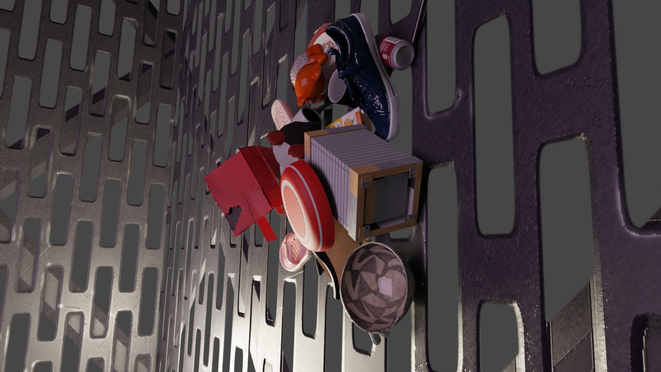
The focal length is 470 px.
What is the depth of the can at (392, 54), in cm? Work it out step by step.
Edges: (378, 51), (415, 51)
Real span across the line of sight ~ 8.1 cm
Apparent span = 415 - 378 = 37 px
Distance = focal length * real span / apparent span = 470 * 8.1 / 37 = 102.9 cm
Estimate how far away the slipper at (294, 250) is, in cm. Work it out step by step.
Edges: (282, 241), (304, 265)
Real span across the line of sight ~ 9.2 cm
Apparent span = sqrt((304 - 282)**2 + (265 - 241)**2) = 33 px
Distance = focal length * real span / apparent span = 470 * 9.2 / 33 = 131.0 cm
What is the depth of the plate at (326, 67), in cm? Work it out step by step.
Edges: (319, 27), (325, 98)
Real span across the line of sight ~ 20.3 cm
Apparent span = sqrt((325 - 319)**2 + (98 - 27)**2) = 71 px
Distance = focal length * real span / apparent span = 470 * 20.3 / 71 = 134.4 cm
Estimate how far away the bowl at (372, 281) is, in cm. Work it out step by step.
Edges: (375, 241), (375, 333)
Real span across the line of sight ~ 18.9 cm
Apparent span = 333 - 241 = 92 px
Distance = focal length * real span / apparent span = 470 * 18.9 / 92 = 96.6 cm
